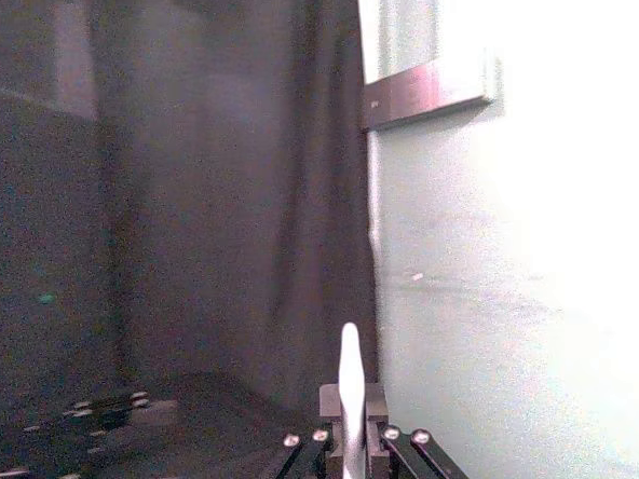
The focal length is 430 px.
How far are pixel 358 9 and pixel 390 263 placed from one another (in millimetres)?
514

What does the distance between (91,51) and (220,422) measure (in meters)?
0.602

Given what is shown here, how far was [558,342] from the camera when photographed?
0.612m

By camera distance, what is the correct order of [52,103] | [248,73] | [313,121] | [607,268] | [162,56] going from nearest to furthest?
[607,268] < [52,103] < [162,56] < [248,73] < [313,121]

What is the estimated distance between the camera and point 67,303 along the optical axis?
26.63 inches

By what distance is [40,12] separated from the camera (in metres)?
0.634

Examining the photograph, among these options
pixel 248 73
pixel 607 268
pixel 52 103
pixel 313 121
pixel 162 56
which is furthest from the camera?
pixel 313 121

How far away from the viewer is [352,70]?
0.846 meters

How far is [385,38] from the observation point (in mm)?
825

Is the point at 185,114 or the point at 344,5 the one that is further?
the point at 344,5

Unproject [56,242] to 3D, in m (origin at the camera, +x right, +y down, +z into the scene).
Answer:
(-0.412, 0.004, 0.663)

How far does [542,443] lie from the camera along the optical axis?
0.631 metres

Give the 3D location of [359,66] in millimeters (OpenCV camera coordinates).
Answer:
(81, -348, 848)

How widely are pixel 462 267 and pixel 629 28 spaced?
0.400 m

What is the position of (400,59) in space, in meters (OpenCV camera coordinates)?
(0.155, -0.342, 0.804)

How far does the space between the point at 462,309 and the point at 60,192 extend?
681 millimetres

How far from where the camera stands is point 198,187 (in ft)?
2.506

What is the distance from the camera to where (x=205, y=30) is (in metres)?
0.749

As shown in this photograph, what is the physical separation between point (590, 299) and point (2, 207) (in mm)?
855

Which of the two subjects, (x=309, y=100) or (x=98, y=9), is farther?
(x=309, y=100)

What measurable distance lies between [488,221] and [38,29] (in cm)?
75.6

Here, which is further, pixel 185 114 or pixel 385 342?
pixel 385 342

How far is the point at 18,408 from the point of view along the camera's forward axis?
649 mm
